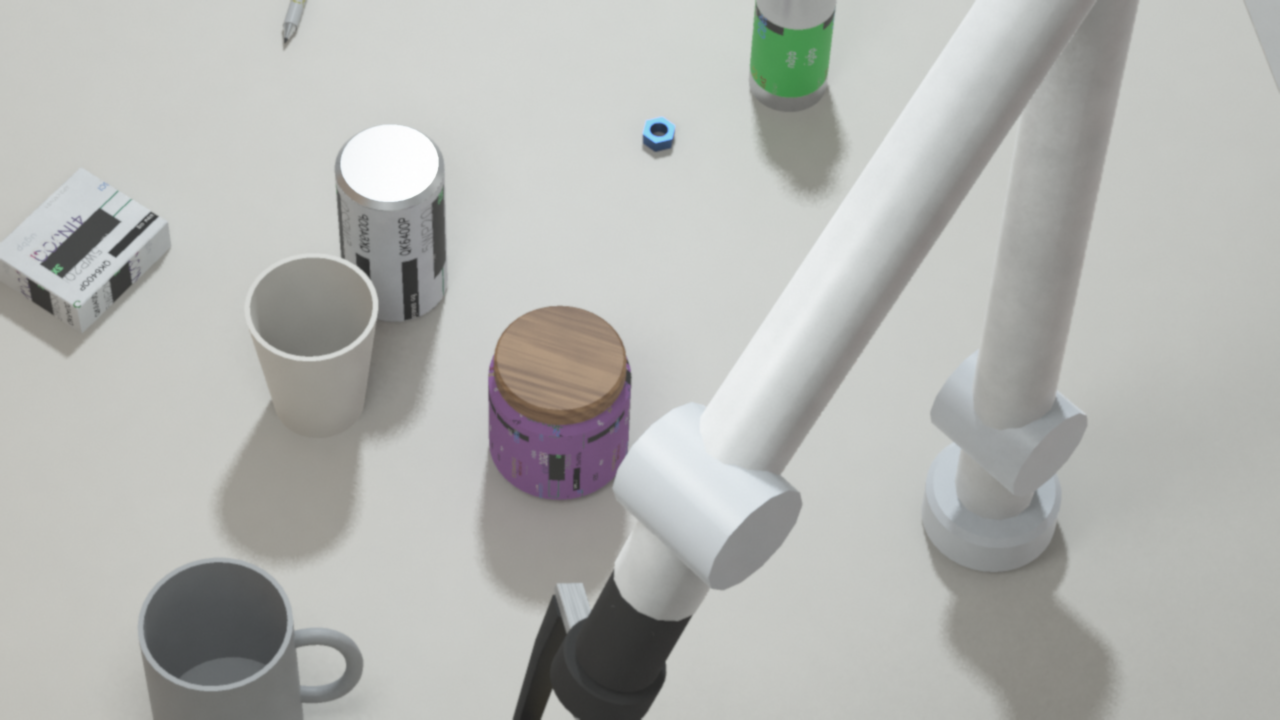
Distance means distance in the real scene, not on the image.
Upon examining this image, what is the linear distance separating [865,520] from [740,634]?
0.366 feet

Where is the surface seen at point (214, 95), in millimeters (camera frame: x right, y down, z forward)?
(-278, -173, 2220)

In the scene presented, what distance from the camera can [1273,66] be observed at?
120.52 inches

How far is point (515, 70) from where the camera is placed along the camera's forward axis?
224.0 cm

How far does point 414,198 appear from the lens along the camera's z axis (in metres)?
2.02

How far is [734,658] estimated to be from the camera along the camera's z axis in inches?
78.27

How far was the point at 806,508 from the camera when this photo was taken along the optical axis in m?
2.05

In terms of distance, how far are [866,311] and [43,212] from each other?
0.72 metres

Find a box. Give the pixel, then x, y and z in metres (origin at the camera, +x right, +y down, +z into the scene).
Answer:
[82, 249], at (-0.347, -0.069, 2.111)

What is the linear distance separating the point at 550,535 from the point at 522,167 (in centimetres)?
28.1

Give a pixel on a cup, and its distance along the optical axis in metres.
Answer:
(314,325), 2.068 metres

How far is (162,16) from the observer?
7.407 ft

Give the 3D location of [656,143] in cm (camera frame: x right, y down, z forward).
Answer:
(1.1, -14.0, 219.6)

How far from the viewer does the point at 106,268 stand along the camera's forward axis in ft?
6.90

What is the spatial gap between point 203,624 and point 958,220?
22.32 inches

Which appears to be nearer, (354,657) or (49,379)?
(354,657)

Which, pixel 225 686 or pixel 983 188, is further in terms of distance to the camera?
pixel 983 188

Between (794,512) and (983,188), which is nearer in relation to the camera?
(794,512)

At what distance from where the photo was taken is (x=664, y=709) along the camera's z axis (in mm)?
1967
